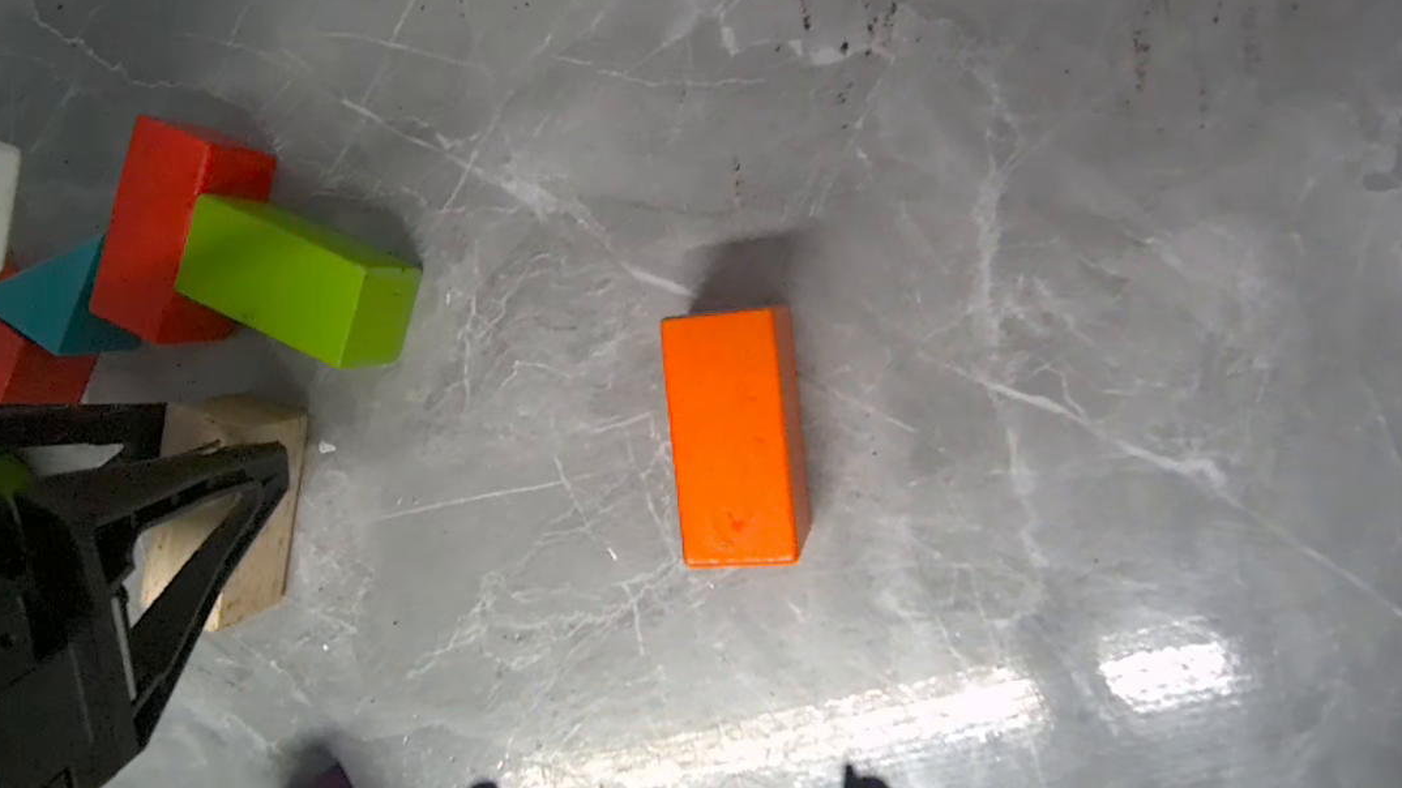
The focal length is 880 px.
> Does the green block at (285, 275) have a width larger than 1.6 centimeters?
yes
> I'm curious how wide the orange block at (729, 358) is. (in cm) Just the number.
3.2
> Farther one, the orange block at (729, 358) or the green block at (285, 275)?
green block
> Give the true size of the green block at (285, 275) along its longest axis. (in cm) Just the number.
6.9
